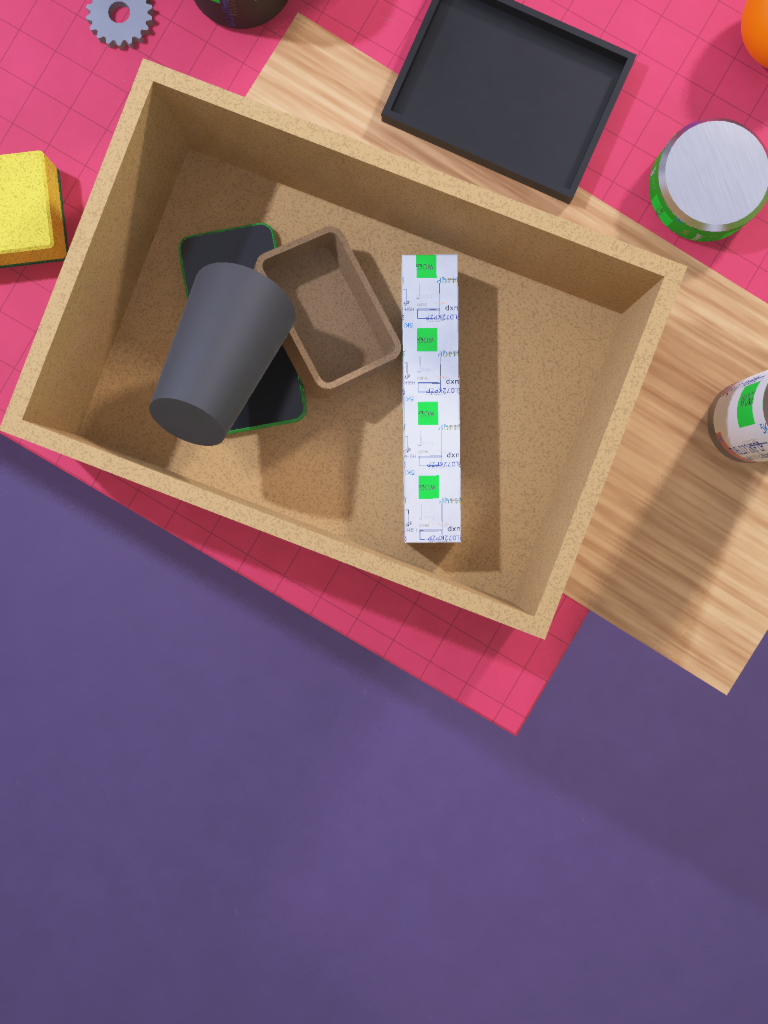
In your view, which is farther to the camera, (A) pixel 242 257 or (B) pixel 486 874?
(B) pixel 486 874

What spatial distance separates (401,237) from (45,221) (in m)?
0.264

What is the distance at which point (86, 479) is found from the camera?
765 mm

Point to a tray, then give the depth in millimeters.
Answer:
[330,313], 751 millimeters

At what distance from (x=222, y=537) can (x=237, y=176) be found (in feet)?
0.913

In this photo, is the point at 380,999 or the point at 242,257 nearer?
the point at 242,257

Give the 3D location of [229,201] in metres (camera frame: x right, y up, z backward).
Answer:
(-0.119, 0.239, -0.764)

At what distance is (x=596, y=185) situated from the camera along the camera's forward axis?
2.516 ft

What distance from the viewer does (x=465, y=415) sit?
76.2 centimetres

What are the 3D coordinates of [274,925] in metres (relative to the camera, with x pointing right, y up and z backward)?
(-0.166, -0.628, -1.506)

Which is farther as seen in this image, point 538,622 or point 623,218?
point 623,218

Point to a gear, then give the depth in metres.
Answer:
[124, 29], 0.761 metres

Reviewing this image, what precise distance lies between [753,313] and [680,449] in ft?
0.391

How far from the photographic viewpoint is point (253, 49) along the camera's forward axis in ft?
2.520

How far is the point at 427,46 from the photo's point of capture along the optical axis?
76.4cm

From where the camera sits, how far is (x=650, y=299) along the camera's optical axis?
66.4cm

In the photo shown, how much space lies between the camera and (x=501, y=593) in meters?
0.760

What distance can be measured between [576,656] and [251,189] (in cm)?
96.5

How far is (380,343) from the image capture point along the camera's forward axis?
2.477ft
